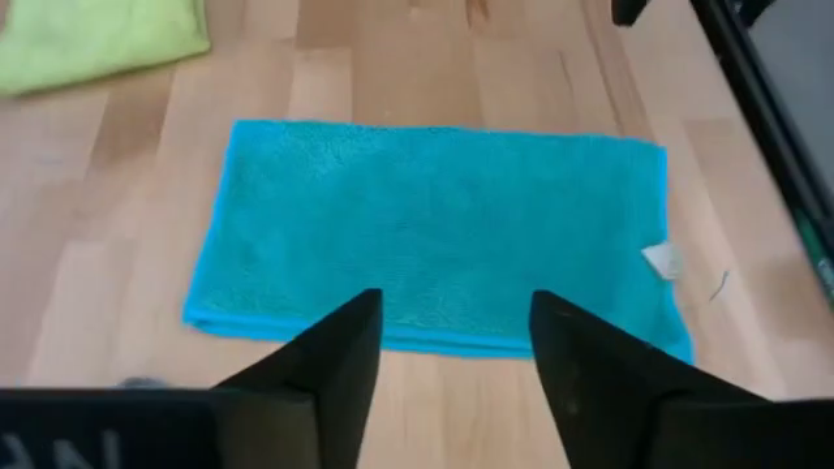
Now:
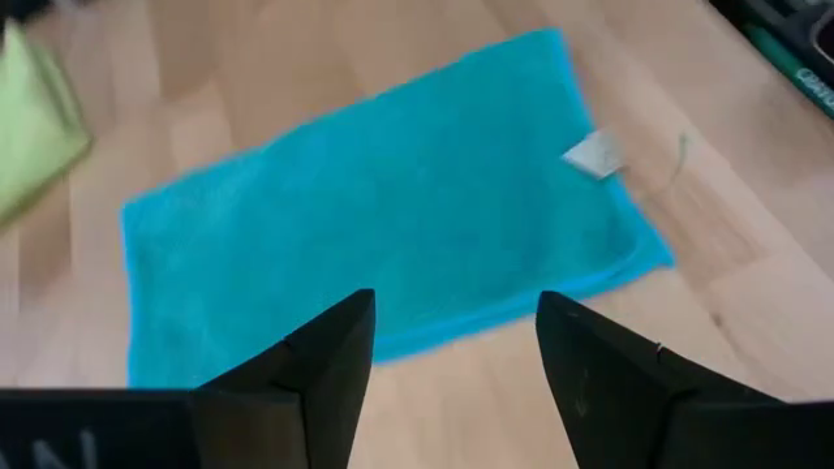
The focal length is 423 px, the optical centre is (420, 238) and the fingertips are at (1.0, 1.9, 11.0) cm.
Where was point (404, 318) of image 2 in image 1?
[466, 324]
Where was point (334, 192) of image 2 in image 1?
[439, 195]
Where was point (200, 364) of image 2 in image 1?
[269, 293]
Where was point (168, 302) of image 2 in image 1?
[251, 225]
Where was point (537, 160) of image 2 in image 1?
[618, 245]
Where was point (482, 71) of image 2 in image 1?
[595, 155]
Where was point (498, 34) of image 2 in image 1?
[611, 129]
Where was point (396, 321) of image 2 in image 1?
[458, 324]
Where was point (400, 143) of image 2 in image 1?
[510, 182]
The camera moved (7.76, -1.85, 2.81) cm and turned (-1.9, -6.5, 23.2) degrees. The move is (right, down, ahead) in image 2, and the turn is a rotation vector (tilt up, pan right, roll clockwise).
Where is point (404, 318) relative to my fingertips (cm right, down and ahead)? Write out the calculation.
Same point in image 1: (466, 324)
Lens distortion: small
Without the rotation = (466, 324) rotated by (1.9, 6.5, -23.2) degrees = (542, 277)
Shift in x = 542 − 404 = 138 px
Pixels from centre = 542 − 420 = 122 px
Depth = (focal length × move right − pixels from centre × move ahead) / shift = (423 × 7.76 − 122 × 2.81) / 138 = (3282.48 − 342.82) / 138 = 2939.66 / 138 = 21.3 cm
Right of the camera = (x − centre x) × depth / focal length = (404 − 420) × 21.3 / 423 = -0.8 cm
Down from the camera = (y − centre y) × depth / focal length = (318 − 238) × 21.3 / 423 = 4.0 cm
Offset = (right, down, depth) − fingertips = (-0.8, 4.0, 21.3) − (1.0, 1.9, 11.0) = (-1.8, 2.1, 10.3) cm
Would closing now pinch that exact spot? no
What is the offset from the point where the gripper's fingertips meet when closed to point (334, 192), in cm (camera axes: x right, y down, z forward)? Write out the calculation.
Same point in image 1: (439, 195)
Lens distortion: small
Without the rotation = (439, 195) rotated by (1.9, 6.5, -23.2) degrees = (465, 167)
Shift in x = 465 − 334 = 131 px
Pixels from centre = 465 − 420 = 45 px
Depth = (focal length × move right − pixels from centre × move ahead) / shift = (423 × 7.76 − 45 × 2.81) / 131 = (3282.48 − 126.45) / 131 = 3156.03 / 131 = 24.1 cm
Right of the camera = (x − centre x) × depth / focal length = (334 − 420) × 24.1 / 423 = -4.9 cm
Down from the camera = (y − centre y) × depth / focal length = (192 − 238) × 24.1 / 423 = -2.6 cm
Offset = (right, down, depth) − fingertips = (-4.9, -2.6, 24.1) − (1.0, 1.9, 11.0) = (-5.9, -4.5, 13.1) cm
Would closing now pinch that exact spot? no
